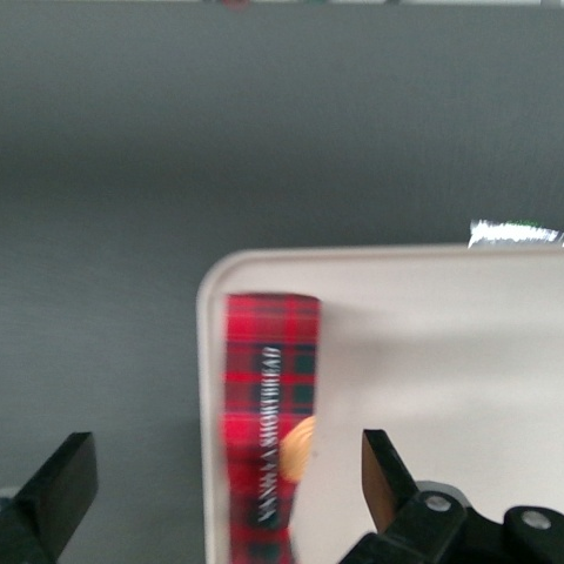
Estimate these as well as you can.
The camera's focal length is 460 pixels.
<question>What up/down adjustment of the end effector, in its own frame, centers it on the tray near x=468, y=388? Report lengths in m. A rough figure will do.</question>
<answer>Move the gripper 0.04 m down.</answer>
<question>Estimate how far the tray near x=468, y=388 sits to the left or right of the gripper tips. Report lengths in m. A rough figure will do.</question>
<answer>Roughly 0.15 m to the right.</answer>
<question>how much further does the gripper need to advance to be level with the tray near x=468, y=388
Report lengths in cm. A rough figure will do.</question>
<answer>Looks like 13 cm.</answer>
